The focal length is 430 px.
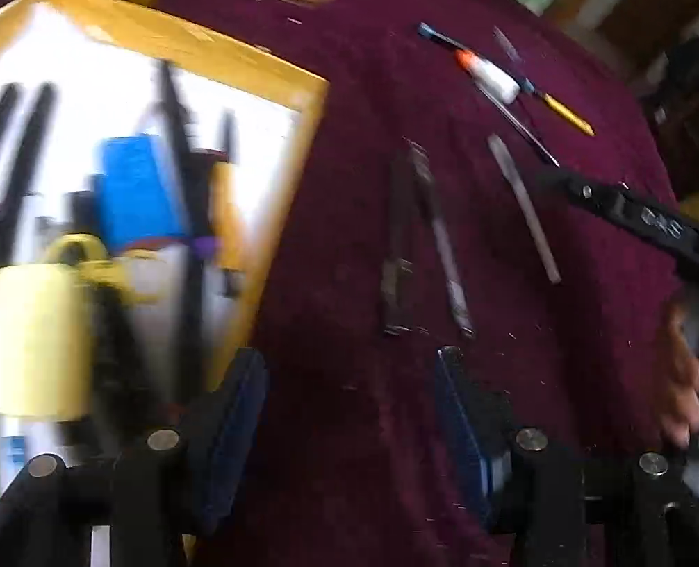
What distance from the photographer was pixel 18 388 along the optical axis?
0.12m

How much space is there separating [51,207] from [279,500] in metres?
0.18

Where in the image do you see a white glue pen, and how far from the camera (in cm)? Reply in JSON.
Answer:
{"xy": [490, 72], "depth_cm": 38.5}

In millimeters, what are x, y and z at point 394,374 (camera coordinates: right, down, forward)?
(24, 49, 228)

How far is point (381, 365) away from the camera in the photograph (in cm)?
22.7

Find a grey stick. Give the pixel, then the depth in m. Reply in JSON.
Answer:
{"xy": [524, 207], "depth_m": 0.336}

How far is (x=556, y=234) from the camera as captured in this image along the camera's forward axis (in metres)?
0.34

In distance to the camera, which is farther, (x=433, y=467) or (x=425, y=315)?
(x=425, y=315)

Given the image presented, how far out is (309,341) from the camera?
0.712 feet

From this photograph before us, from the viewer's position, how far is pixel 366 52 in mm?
345

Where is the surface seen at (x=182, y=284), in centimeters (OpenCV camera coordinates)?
(-7.8, 0.1, 19.0)

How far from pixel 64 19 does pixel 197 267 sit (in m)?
0.21

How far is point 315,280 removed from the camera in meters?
0.23

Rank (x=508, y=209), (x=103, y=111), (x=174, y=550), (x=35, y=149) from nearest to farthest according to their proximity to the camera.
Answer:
(x=174, y=550) → (x=35, y=149) → (x=103, y=111) → (x=508, y=209)

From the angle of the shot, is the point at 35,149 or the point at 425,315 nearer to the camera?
the point at 35,149

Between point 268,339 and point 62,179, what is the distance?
139mm

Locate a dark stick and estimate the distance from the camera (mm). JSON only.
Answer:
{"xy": [400, 243], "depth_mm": 259}

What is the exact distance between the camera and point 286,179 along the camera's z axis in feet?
0.79

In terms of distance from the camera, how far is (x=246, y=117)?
254mm

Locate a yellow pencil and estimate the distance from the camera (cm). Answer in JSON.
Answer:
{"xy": [565, 114], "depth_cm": 46.0}

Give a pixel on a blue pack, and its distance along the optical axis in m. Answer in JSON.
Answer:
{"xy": [135, 194], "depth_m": 0.185}

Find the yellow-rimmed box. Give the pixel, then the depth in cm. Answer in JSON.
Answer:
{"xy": [202, 48], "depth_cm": 23.0}

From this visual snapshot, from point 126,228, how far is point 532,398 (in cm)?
25.8
